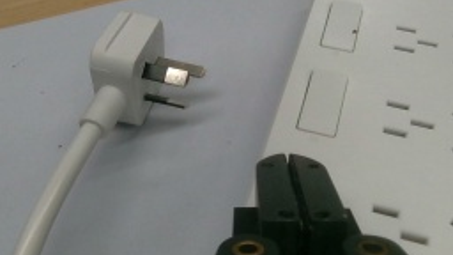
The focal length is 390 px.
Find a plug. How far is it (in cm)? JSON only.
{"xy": [131, 66], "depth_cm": 13.7}
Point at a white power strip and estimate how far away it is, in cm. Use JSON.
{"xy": [397, 108], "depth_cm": 13.9}
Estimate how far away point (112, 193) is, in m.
0.15
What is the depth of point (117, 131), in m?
0.16
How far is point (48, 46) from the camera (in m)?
0.19
